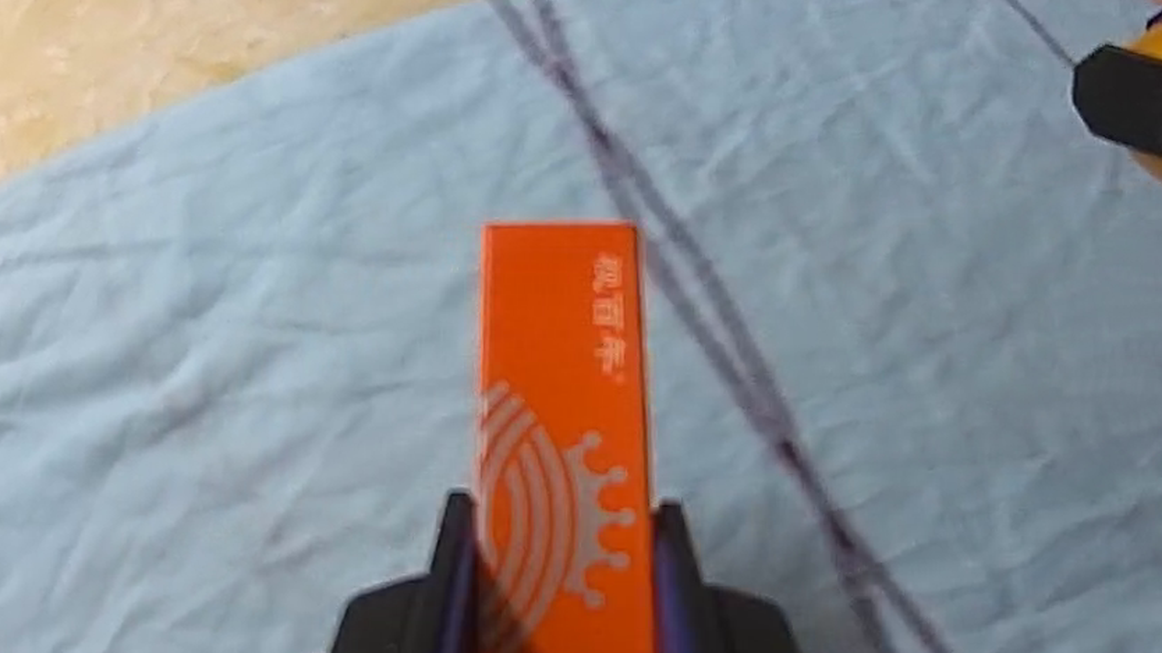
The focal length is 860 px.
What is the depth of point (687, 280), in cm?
21.2
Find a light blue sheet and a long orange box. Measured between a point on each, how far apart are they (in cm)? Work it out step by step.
Light blue sheet: pixel (1155, 501), depth ≈ 17.5 cm
Long orange box: pixel (566, 602), depth ≈ 10.6 cm
Gap across the image ≈ 14.9 cm
Depth gap = 17.5 - 10.6 = 6.9 cm
Distance = sqrt(gap across the image^2 + depth gap^2) = sqrt(14.9^2 + 6.9^2) = 16.4 cm
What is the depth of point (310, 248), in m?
0.220
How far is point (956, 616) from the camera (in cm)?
16.7
